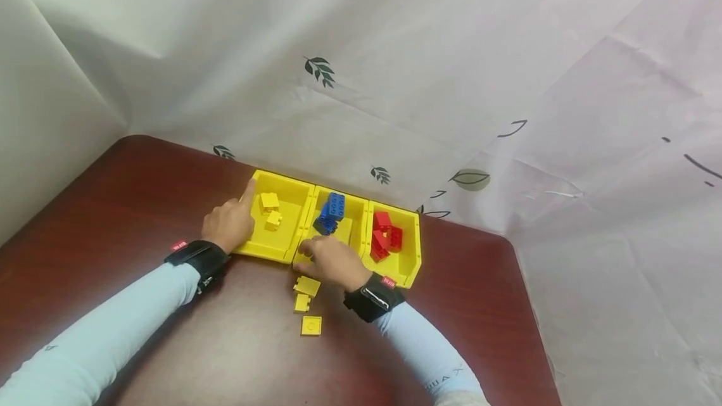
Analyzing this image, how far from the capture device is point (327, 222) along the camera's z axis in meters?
0.60

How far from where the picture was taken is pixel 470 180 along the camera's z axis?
67.0 cm

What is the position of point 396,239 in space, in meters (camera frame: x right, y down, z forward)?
(0.082, 0.092, 0.670)

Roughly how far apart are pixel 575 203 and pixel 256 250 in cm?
68.1

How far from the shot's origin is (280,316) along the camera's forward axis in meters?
0.49

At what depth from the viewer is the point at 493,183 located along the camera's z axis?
67.4 centimetres

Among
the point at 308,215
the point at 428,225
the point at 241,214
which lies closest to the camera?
the point at 241,214

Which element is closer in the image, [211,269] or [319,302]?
[211,269]

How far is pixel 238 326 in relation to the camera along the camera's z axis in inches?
18.27

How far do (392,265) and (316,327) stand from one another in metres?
0.23

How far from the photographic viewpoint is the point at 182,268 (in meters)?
0.39

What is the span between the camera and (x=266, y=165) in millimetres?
687

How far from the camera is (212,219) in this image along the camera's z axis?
0.48 m

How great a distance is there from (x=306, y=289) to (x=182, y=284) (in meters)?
0.21

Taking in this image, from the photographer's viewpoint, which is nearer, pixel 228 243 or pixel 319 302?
pixel 228 243

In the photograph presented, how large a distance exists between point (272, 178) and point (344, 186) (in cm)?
18.1

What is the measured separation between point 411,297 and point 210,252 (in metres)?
0.41

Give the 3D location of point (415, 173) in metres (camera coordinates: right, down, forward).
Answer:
(0.125, -0.073, 0.668)

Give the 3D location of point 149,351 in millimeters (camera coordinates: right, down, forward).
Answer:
(-289, 226, 406)

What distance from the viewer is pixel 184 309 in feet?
1.48

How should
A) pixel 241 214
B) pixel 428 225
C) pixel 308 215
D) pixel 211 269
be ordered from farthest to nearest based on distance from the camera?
pixel 428 225
pixel 308 215
pixel 241 214
pixel 211 269

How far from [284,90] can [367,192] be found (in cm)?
31.6
